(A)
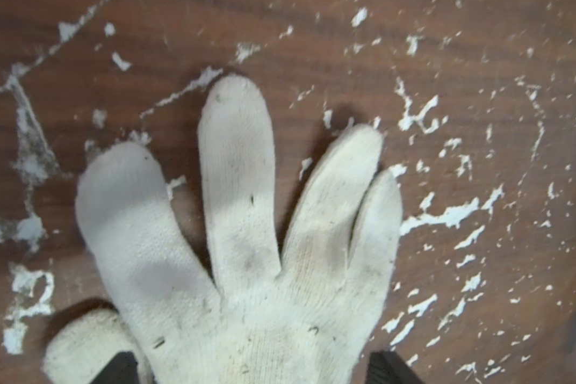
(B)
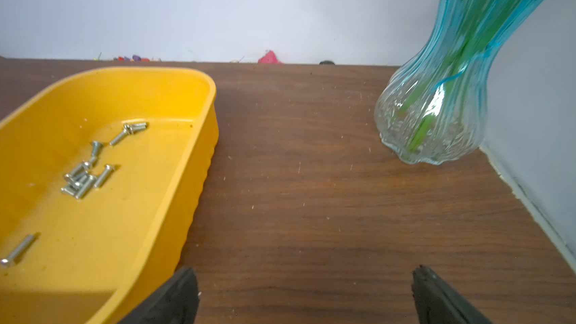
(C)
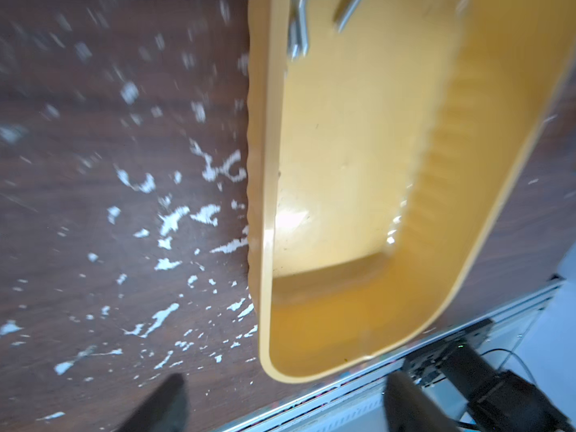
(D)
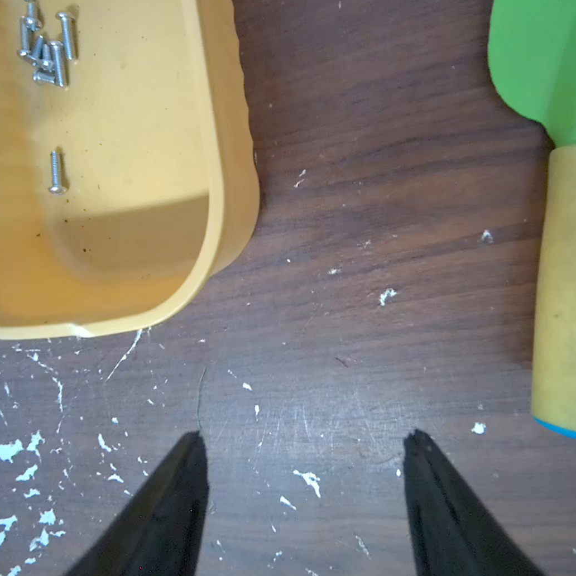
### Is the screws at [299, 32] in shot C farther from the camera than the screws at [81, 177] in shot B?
No

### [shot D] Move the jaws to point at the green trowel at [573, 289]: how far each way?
Right by 10.1 centimetres, then up by 1.3 centimetres

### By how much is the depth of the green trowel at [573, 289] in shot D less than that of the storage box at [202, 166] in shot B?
7.7 centimetres

